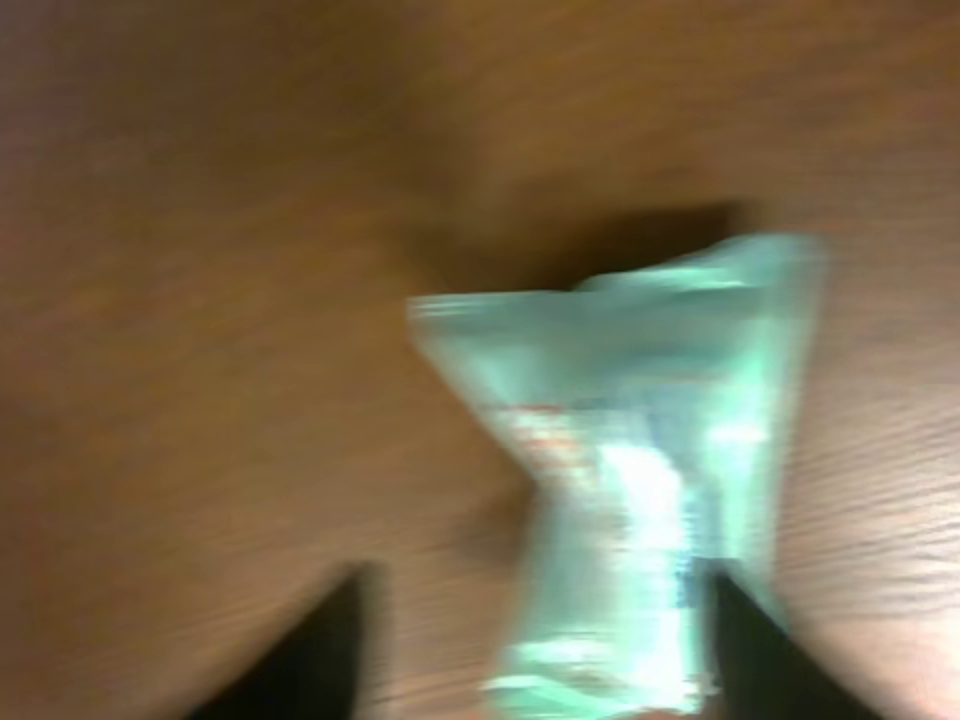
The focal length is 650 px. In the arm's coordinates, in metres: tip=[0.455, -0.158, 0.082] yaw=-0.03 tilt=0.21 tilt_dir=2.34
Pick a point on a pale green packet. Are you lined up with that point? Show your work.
Pale green packet: pixel (627, 377)
Spot straight below the gripper: (573, 413)
Error right in the image ≈ 0.013 m
Error up in the image ≈ 0.011 m
Image right, in the arm's axes = (cos(yaw), sin(yaw)) = (cos(-0.03), sin(-0.03)) = (1.000, -0.030)
Image up, in the arm's axes = (-sin(yaw), cos(yaw)) = (0.030, 1.000)
Move = error right × image right + error up × image up = 0.013 × (1.000, -0.030) + 0.011 × (0.030, 1.000) = (0.013, 0.011) m
Target = tip + move = (0.455, -0.158) + (0.013, 0.011) = (0.468, -0.147) m
Distance to move = √(0.013² + 0.011²) = 0.017 m
Lined up (within 0.02 m)? 0.017 < 0.02, so yes
